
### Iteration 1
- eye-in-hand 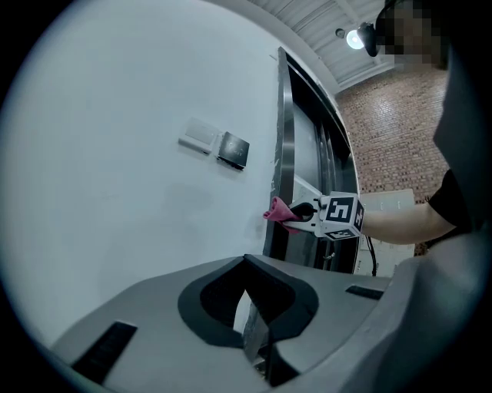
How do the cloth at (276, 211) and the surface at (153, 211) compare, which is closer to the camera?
The surface at (153, 211), I think.

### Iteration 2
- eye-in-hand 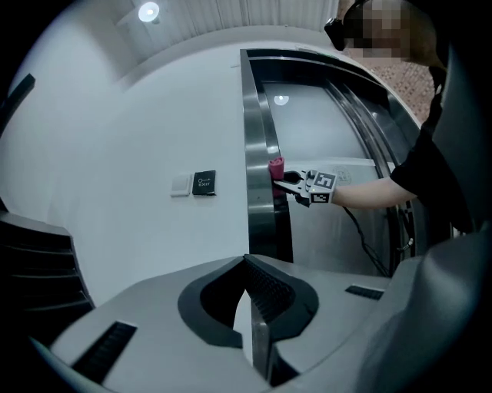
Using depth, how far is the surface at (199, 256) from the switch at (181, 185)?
My estimate is 26.8 centimetres.
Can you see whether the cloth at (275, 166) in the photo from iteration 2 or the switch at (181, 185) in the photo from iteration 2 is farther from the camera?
The farther one is the switch.
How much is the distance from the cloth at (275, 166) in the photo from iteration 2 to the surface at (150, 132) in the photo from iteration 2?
Approximately 81.3 centimetres.

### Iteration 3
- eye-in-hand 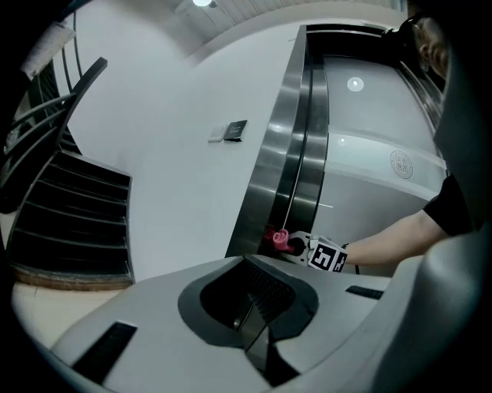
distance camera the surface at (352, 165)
Its depth is about 36.4 centimetres.

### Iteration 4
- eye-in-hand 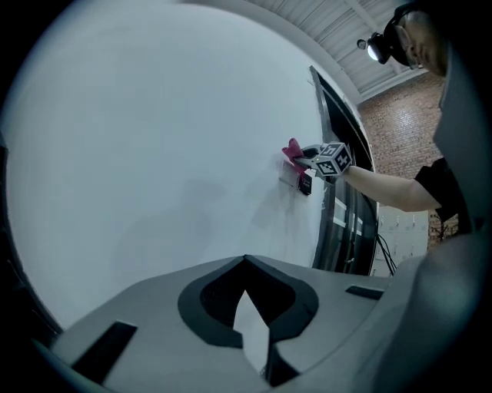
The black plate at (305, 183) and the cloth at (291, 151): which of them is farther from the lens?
The farther one is the black plate.
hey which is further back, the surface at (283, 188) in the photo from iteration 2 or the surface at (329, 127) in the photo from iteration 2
My answer is the surface at (329, 127) in the photo from iteration 2.
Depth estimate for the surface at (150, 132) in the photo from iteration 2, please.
Depth: 58.0 centimetres.
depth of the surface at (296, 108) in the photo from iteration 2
Depth: 75.2 centimetres.
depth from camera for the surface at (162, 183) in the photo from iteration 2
Looks like 44.3 centimetres.
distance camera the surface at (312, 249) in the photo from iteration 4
It's roughly 45.3 centimetres from the lens.
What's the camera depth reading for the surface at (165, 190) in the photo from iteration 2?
Around 42.9 centimetres.
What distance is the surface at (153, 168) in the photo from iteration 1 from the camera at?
Roughly 21.3 centimetres.
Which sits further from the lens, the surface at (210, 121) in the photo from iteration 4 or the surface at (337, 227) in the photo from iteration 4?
The surface at (337, 227) in the photo from iteration 4 lies farther out.
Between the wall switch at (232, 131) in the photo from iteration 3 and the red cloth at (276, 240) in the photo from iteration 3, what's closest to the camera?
Looks like the red cloth.
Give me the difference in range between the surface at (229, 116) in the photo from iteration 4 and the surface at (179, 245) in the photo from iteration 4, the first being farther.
11.0 centimetres farther.
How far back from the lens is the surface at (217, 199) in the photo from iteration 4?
Close to 31.9 centimetres.
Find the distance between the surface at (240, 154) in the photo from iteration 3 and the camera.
About 39.2 centimetres.
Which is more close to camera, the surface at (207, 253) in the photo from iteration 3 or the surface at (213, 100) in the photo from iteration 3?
The surface at (207, 253) in the photo from iteration 3 is nearer.
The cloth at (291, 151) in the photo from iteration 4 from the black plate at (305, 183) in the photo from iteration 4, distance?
Around 16.7 centimetres.
